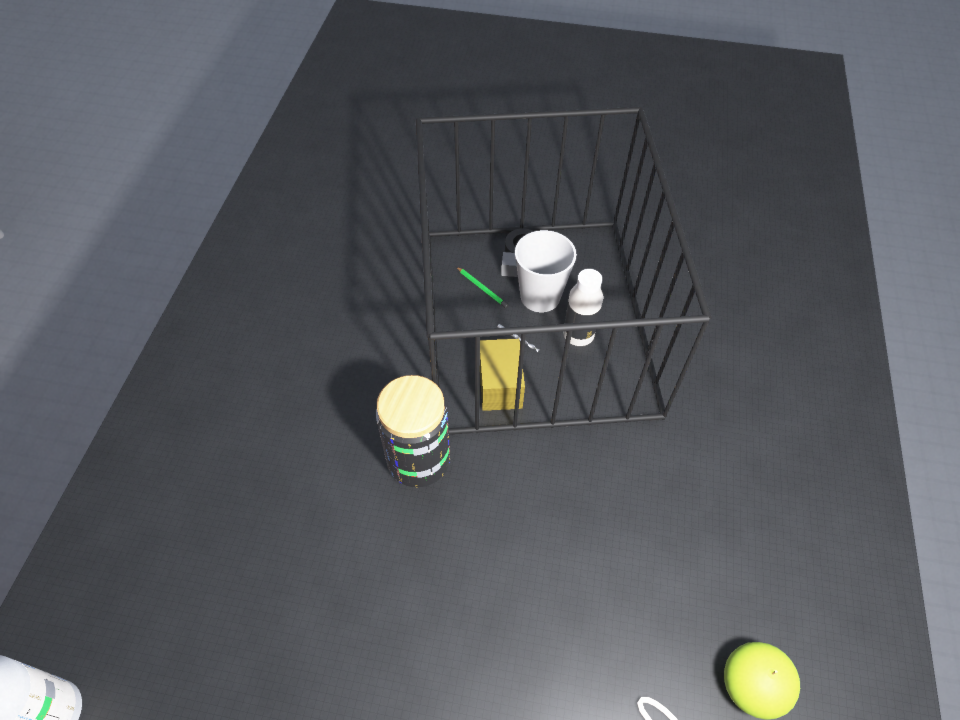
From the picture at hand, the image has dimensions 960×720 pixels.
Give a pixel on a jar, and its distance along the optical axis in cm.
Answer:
[414,430], 75.9 cm

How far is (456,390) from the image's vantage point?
0.952 meters

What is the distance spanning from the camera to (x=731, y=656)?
2.400 feet

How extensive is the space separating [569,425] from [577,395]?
51 mm

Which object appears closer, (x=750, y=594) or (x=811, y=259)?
(x=750, y=594)

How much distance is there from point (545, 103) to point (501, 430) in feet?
2.204

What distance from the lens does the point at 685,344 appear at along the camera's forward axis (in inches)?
39.17

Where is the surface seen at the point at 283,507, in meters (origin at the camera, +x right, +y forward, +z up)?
(-0.236, 0.859, -0.177)

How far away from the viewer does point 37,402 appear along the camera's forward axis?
5.575ft

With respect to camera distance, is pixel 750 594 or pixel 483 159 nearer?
pixel 750 594

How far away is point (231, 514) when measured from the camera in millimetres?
854

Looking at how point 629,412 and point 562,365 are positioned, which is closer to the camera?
point 562,365

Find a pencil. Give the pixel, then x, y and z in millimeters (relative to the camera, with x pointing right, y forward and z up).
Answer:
[483, 288], at (5, 1041, 104)

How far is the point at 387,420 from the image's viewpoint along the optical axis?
76.5cm

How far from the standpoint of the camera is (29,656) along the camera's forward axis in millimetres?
765

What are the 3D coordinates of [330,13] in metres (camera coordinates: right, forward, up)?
(-0.301, 1.441, 0.697)

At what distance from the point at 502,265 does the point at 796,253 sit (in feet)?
1.483

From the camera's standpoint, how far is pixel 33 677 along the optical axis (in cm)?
66.4

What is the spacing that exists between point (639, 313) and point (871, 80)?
197.5cm
